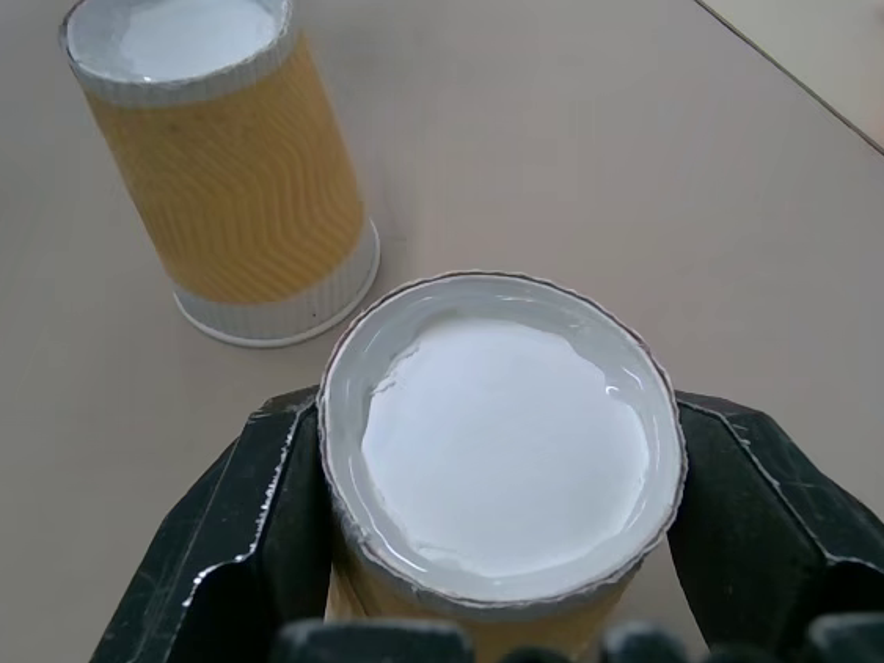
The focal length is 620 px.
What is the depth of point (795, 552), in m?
0.06
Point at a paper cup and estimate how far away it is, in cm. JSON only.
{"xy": [203, 90], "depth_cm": 12.8}
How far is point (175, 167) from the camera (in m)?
0.14
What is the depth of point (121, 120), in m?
0.13
